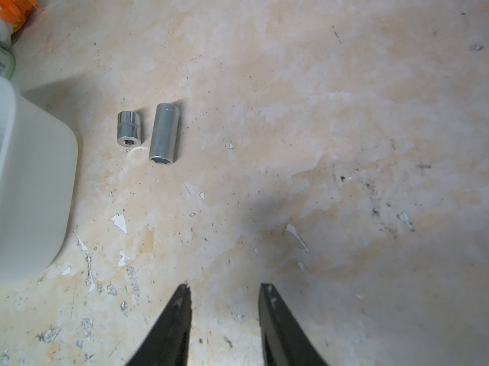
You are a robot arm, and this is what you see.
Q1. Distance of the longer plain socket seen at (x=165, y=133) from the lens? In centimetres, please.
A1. 16.8

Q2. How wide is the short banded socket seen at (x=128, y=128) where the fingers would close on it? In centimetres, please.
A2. 1.9

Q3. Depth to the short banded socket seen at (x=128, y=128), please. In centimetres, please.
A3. 18.0

